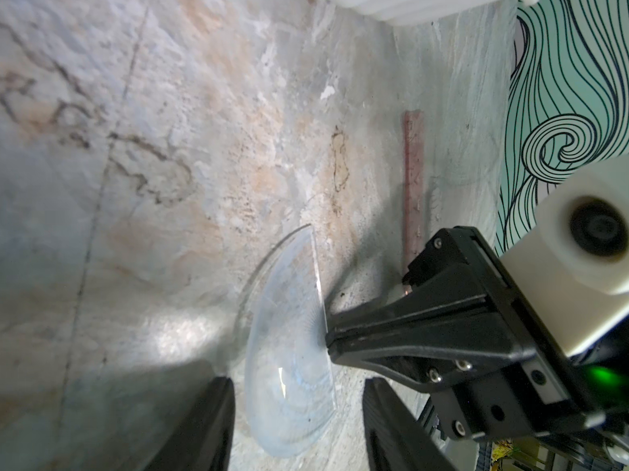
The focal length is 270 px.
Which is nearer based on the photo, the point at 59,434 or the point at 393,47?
the point at 59,434

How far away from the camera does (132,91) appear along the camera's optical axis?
67 millimetres

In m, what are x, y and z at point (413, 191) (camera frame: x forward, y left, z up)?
(0.214, -0.075, 0.032)

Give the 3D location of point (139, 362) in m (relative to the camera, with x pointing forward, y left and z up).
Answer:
(0.074, 0.050, -0.034)

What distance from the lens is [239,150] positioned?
0.302 ft

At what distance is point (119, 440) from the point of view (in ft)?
0.235

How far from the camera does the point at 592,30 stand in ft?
1.555

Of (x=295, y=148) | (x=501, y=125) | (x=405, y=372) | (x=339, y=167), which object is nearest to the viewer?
(x=295, y=148)

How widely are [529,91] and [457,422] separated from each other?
23.79 inches

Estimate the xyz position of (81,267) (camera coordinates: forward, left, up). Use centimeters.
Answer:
(6.2, 5.6, -0.7)

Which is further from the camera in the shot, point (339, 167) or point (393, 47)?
point (393, 47)

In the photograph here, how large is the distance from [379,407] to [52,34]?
11.7cm

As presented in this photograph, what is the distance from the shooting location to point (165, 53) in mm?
71

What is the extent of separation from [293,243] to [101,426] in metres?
0.082

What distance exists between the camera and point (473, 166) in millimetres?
354

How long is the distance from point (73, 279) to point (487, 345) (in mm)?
157

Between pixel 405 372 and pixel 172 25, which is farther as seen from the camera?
pixel 405 372

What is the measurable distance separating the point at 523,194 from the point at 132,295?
2.314 feet

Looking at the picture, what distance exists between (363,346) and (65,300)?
0.388 feet

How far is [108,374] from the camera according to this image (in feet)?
0.224

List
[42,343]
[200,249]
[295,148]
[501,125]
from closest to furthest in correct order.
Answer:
[42,343], [200,249], [295,148], [501,125]

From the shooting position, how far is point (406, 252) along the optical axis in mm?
215

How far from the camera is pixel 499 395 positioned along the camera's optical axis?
0.149 m
